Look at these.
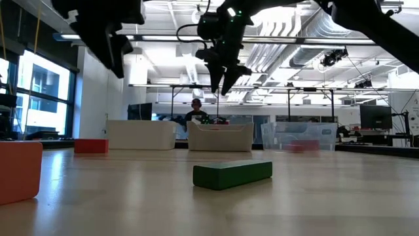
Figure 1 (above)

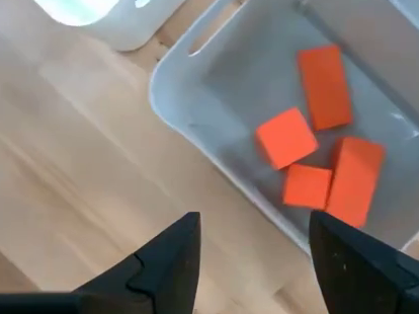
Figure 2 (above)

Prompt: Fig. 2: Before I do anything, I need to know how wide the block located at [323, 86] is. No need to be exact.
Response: about 3cm

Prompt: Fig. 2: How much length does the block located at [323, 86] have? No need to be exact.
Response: about 6cm

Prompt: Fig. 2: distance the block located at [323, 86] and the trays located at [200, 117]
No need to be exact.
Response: about 10cm

